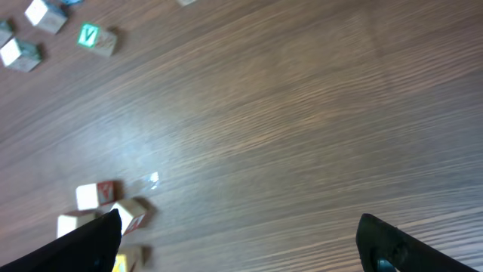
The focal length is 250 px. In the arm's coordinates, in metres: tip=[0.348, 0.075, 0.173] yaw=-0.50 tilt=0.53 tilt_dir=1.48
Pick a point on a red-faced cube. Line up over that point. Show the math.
Red-faced cube: at (94, 193)
Where the gripper would land: (277, 175)
Offset right in the image ≈ -0.220 m
Offset up in the image ≈ -0.028 m
Image right, in the arm's axes = (cos(yaw), sin(yaw)) = (cos(-0.50), sin(-0.50)) = (0.878, -0.479)
Image up, in the arm's axes = (-sin(yaw), cos(yaw)) = (0.479, 0.878)
Move = offset right × image right + offset up × image up = -0.220 × (0.878, -0.479) + (-0.028) × (0.479, 0.878) = (-0.207, 0.081) m
Goal = tip + move = (0.348, 0.075) + (-0.207, 0.081) = (0.141, 0.156) m
Distance to move = √((-0.207)² + 0.081²) = 0.222 m
Lined up already (within 0.02 m)? 0.222 ≥ 0.02, so no
